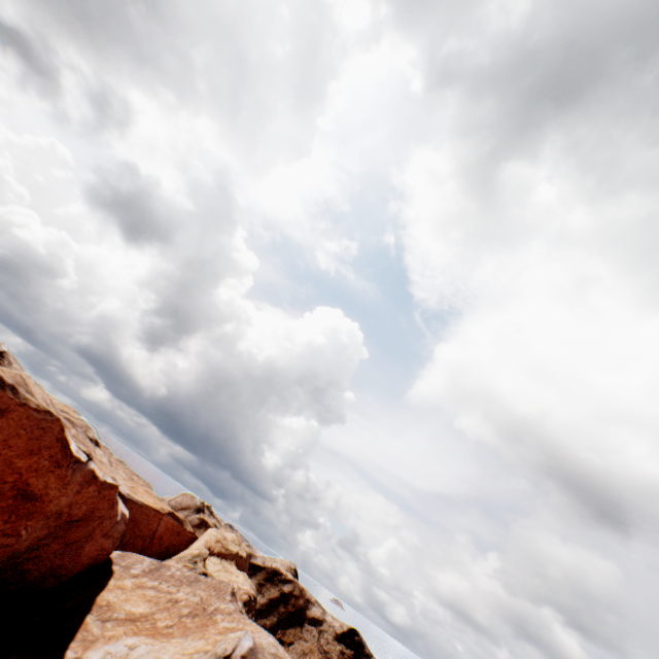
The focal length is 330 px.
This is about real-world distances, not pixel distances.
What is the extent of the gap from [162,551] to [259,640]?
2157 cm

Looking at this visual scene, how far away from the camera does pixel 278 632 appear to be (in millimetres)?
40156

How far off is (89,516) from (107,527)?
9.82 feet

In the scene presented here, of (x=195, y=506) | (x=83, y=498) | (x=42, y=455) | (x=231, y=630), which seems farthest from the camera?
(x=195, y=506)

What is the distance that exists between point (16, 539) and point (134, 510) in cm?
1960

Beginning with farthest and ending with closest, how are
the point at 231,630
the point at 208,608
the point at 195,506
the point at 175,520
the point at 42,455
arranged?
the point at 195,506
the point at 175,520
the point at 208,608
the point at 231,630
the point at 42,455

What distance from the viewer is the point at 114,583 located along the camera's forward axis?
21.1 meters

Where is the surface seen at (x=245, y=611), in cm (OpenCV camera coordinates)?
(-809, 2715, 3177)

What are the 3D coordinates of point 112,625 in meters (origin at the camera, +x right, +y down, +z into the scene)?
(-11.70, 15.98, 17.78)

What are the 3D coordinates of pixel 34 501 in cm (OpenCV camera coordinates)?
(-1292, 755, 1443)

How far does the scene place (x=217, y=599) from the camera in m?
21.6

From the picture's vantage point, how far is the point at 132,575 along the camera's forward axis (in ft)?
73.0

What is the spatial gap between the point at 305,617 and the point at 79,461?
4031 cm

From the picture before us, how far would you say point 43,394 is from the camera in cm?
3491

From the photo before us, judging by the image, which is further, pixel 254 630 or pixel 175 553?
pixel 175 553

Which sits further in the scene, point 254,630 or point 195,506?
point 195,506

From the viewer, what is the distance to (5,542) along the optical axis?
47.6 feet

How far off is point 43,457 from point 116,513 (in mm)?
10819

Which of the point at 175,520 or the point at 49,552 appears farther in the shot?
the point at 175,520

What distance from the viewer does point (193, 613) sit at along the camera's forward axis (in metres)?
19.9

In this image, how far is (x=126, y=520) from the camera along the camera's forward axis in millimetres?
23859

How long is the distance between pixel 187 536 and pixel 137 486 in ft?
27.3

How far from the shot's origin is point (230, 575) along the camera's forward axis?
34875 mm
